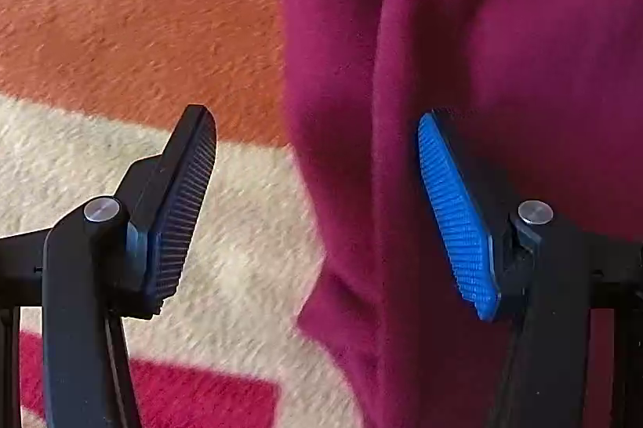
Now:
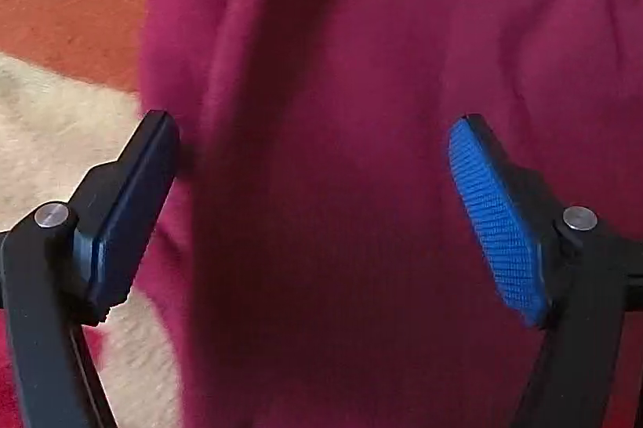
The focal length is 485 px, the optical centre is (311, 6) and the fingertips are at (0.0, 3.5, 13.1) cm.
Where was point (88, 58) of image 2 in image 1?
[230, 118]
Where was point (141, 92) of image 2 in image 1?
[292, 145]
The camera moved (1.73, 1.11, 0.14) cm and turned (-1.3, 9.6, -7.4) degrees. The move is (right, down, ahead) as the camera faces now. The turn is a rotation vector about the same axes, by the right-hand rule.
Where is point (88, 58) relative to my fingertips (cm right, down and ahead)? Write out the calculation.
Same point in image 1: (230, 118)
Lens distortion: too large to triangulate
Depth ≈ 14.9 cm
Right of the camera ≈ -7.5 cm
Down from the camera ≈ 1.7 cm
From the fingertips = (right, down, depth) − fingertips = (-7.5, 1.7, 14.9) − (0.0, 3.5, 13.1) = (-7.5, -1.8, 1.8) cm
Would closing now pinch that exact spot? no
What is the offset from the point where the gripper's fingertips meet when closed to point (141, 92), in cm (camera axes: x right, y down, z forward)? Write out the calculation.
Same point in image 1: (292, 145)
Lens distortion: too large to triangulate
Depth ≈ 13.7 cm
Right of the camera ≈ -5.1 cm
Down from the camera ≈ 2.5 cm
From the fingertips = (right, down, depth) − fingertips = (-5.1, 2.5, 13.7) − (0.0, 3.5, 13.1) = (-5.1, -1.0, 0.6) cm
Would closing now pinch that exact spot? no
